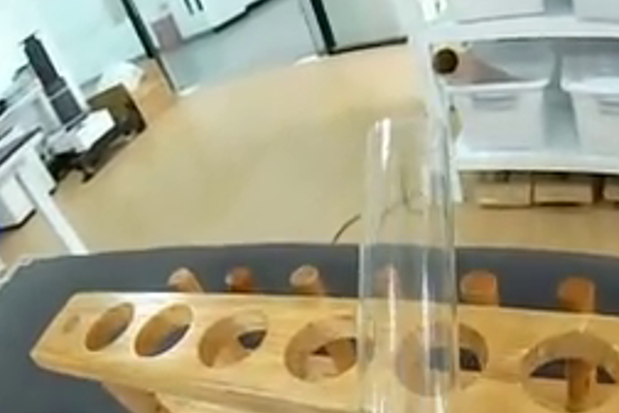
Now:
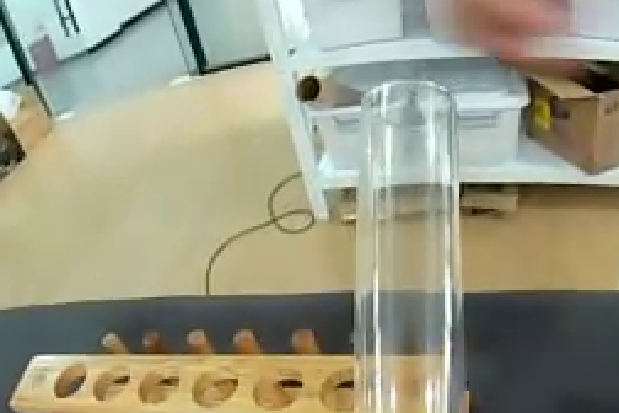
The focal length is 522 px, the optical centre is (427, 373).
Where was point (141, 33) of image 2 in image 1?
[268, 14]
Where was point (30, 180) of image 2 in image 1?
[151, 151]
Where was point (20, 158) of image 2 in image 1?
[141, 129]
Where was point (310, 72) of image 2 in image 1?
[447, 45]
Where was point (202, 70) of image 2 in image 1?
[330, 50]
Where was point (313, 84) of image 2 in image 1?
[450, 57]
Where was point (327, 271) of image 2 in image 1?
hidden
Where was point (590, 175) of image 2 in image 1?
out of view
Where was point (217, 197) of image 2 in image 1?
[345, 175]
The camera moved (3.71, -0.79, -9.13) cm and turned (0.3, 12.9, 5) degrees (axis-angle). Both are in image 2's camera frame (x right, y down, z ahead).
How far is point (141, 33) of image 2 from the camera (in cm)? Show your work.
Match in image 1: (268, 14)
Lens distortion: too large to triangulate
Estimated depth ≈ 342.4 cm
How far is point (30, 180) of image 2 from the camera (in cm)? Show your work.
Match in image 1: (151, 151)
Lens distortion: too large to triangulate
Estimated depth ≈ 234.2 cm
